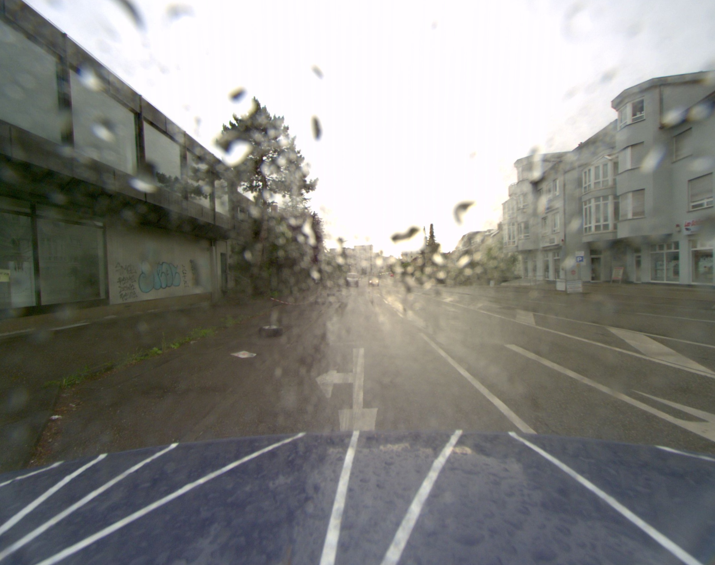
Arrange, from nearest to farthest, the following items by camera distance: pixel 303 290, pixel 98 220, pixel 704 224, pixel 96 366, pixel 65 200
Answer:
pixel 96 366 < pixel 65 200 < pixel 98 220 < pixel 704 224 < pixel 303 290

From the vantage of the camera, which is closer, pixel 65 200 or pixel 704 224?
pixel 65 200

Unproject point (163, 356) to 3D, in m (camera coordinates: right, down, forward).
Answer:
(-4.03, 1.54, 6.32)

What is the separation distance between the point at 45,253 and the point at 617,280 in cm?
3238

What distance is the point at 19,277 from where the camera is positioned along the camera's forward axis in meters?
7.49

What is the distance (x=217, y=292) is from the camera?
56.8ft

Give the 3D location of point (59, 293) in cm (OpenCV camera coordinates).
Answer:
(-992, 37, 1007)

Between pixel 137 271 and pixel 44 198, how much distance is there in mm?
4610

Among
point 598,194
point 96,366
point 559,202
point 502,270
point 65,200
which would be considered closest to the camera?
point 96,366

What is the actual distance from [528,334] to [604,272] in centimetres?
2090

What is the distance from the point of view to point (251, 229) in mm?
20370

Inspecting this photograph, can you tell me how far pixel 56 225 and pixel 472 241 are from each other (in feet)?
227

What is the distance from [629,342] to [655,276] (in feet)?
66.7

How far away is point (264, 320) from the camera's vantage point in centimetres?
1164

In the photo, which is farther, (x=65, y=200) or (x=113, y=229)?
(x=113, y=229)

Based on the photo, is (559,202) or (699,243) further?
(559,202)

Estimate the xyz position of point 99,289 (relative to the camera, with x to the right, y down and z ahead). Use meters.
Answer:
(-9.66, 0.26, 11.34)

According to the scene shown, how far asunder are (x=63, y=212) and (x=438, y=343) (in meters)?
10.8

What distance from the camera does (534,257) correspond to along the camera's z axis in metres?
30.7

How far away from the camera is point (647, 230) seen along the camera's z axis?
59.0ft

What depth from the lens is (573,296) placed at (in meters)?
17.6

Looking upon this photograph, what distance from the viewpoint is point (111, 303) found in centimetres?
1016

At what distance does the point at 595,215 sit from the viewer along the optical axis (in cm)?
2112
